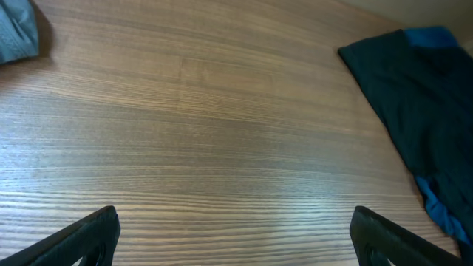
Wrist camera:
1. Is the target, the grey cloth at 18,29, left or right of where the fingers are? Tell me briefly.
To line up with the grey cloth at 18,29, the gripper must shift left.
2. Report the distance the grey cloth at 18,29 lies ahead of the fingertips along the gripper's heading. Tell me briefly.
The gripper's remaining advance to be level with the grey cloth at 18,29 is 234 mm.
